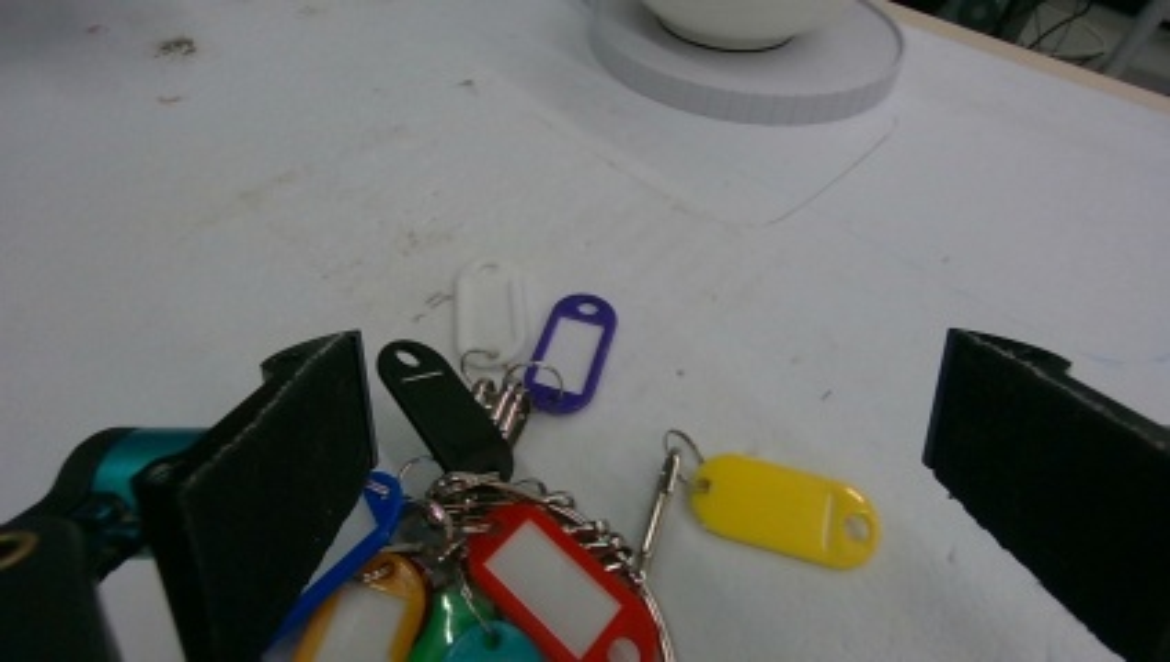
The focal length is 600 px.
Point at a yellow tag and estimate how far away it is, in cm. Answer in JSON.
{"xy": [785, 508], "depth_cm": 15.2}
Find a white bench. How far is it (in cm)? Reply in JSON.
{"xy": [274, 177], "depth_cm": 24.0}
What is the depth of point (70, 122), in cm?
26.1
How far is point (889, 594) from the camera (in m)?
0.144
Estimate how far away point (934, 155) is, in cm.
26.9
